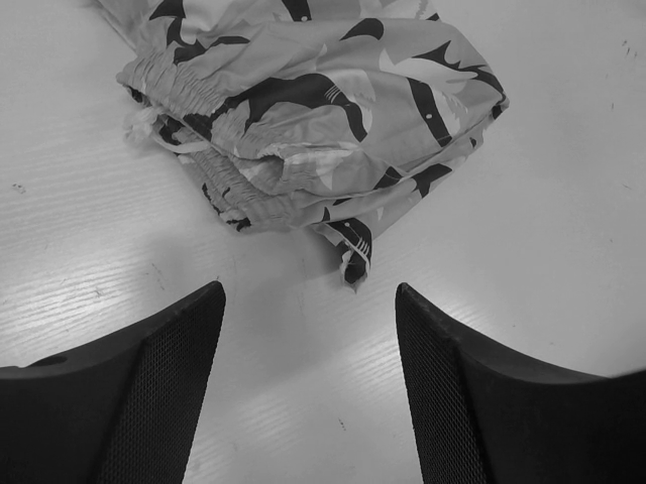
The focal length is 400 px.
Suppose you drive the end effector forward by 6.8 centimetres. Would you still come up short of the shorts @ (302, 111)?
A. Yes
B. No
A. Yes
